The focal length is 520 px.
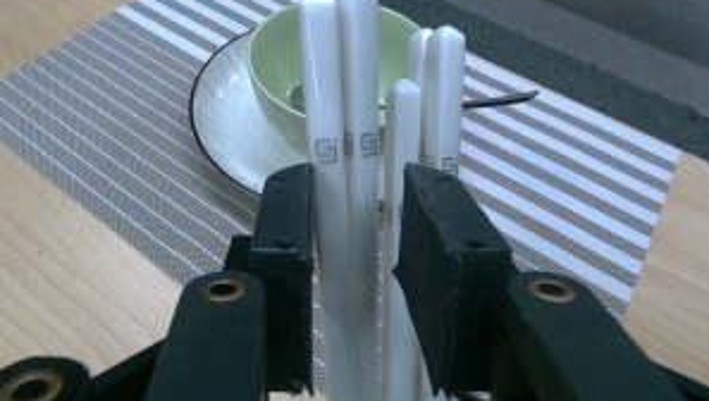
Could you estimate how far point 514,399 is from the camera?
0.235 ft

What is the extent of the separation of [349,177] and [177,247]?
238 mm

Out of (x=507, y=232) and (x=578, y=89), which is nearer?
(x=507, y=232)

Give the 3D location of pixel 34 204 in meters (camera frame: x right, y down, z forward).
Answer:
(-0.206, 0.003, 0.318)

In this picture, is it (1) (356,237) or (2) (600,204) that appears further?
(2) (600,204)

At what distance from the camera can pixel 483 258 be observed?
7.3cm

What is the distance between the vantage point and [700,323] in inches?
12.68

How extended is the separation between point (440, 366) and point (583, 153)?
353 millimetres

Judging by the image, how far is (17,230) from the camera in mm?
305

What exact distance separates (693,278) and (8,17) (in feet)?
1.821

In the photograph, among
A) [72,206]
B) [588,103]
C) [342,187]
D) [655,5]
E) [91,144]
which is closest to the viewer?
[342,187]

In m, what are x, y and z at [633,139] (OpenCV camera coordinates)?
(0.210, -0.047, 0.406)

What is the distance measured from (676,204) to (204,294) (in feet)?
1.276

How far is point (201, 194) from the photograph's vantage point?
0.335 metres

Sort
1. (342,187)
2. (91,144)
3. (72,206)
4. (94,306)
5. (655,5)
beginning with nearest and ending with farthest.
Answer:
(342,187) < (94,306) < (72,206) < (91,144) < (655,5)

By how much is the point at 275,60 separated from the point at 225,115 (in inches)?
2.15

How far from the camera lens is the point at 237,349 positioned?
58 mm

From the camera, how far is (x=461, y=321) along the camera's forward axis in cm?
7.6

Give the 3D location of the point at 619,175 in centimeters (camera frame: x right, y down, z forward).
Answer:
(18.7, -1.8, 38.3)

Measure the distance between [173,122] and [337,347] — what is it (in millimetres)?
295

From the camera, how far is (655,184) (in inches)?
15.02

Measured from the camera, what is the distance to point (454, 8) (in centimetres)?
147.1

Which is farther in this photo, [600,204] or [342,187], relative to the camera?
[600,204]
